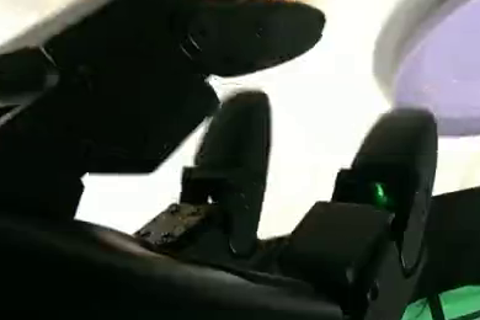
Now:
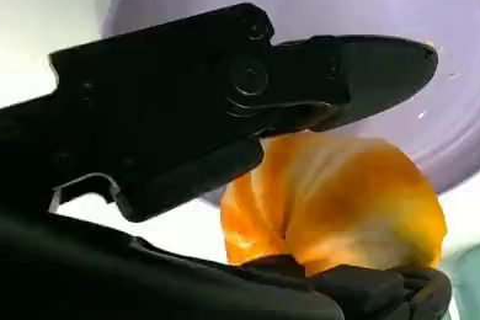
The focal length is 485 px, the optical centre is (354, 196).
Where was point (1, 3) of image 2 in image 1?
[321, 44]
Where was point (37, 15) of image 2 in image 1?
[338, 46]
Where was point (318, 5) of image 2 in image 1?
out of view
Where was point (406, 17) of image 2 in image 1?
out of view
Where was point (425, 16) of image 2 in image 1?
out of view
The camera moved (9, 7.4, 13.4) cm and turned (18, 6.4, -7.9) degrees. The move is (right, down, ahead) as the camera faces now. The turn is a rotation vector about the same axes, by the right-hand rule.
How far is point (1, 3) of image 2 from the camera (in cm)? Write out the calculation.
In image 1: (321, 44)
Lens distortion: too large to triangulate
Depth by eye: about 18.9 cm
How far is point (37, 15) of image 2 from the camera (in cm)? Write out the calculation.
In image 1: (338, 46)
Lens distortion: too large to triangulate
Depth by eye: about 19.5 cm
